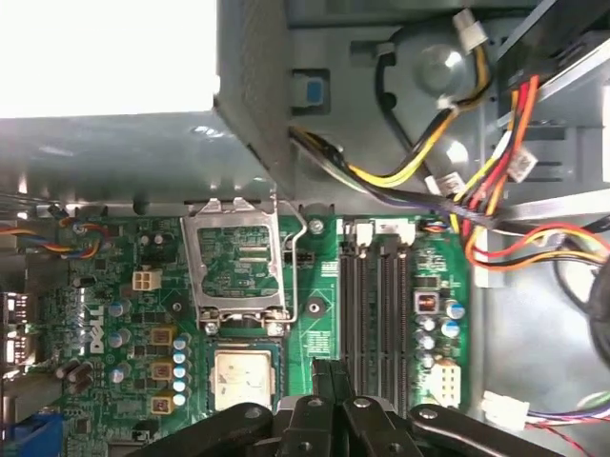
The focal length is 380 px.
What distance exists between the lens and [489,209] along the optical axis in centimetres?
15.9

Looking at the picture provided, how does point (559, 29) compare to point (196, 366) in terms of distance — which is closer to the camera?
point (559, 29)

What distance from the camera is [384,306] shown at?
0.19 metres

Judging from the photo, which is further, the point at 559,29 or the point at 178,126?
the point at 559,29

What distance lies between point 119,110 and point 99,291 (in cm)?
17.2

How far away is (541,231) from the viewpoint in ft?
0.58

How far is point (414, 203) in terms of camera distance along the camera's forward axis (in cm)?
19.1

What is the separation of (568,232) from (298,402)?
147mm

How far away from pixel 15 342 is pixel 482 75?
0.938 ft

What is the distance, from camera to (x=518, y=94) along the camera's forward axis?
0.16 m

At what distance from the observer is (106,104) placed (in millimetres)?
63

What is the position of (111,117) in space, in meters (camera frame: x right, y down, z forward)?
(-0.034, -0.021, 0.066)

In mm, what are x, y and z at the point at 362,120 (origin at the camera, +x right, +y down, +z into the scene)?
(32, -64, 212)

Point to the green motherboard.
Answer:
(324, 324)

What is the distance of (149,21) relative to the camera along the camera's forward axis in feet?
0.21

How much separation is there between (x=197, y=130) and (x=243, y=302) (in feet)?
0.44

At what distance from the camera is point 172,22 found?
62 mm

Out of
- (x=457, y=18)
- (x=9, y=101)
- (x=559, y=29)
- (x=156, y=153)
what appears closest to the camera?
(x=9, y=101)

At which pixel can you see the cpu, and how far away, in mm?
[245,372], 196 mm
